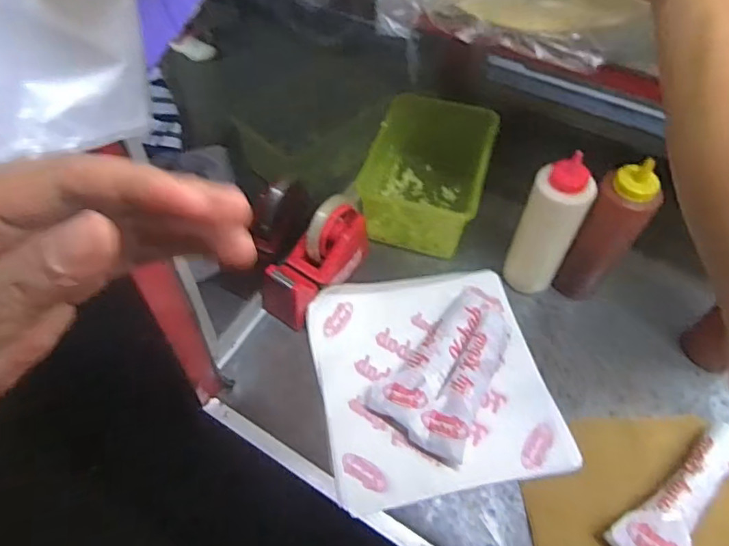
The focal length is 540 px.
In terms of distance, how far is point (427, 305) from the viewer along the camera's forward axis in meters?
0.700

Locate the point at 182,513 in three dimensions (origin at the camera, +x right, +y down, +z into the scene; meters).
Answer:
(-0.169, 0.222, 0.489)

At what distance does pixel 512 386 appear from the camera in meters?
0.640

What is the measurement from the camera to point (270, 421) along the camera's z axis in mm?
614

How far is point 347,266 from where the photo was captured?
0.702m

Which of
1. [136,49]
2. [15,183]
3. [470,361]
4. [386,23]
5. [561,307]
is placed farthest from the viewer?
[561,307]

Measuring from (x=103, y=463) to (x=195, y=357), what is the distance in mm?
124

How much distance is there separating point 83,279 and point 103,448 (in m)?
0.386

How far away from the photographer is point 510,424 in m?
0.615

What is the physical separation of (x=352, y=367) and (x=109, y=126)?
0.439 meters

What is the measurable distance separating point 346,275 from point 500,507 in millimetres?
314

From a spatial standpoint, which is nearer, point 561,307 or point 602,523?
point 602,523

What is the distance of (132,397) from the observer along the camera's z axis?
50.6 cm

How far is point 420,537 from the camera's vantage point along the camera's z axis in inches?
21.70

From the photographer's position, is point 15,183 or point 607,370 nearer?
point 15,183

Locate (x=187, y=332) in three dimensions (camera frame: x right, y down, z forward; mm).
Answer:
(-169, 57, 499)

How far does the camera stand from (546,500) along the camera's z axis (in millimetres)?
579

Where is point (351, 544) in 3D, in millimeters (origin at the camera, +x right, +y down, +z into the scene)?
(-15, 266, 534)

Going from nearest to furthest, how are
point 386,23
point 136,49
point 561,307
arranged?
1. point 136,49
2. point 386,23
3. point 561,307

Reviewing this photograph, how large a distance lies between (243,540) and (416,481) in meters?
0.188

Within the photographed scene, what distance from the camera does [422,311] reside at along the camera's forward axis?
2.282 ft

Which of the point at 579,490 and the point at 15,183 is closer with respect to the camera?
the point at 15,183

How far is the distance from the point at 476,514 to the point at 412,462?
0.079 meters
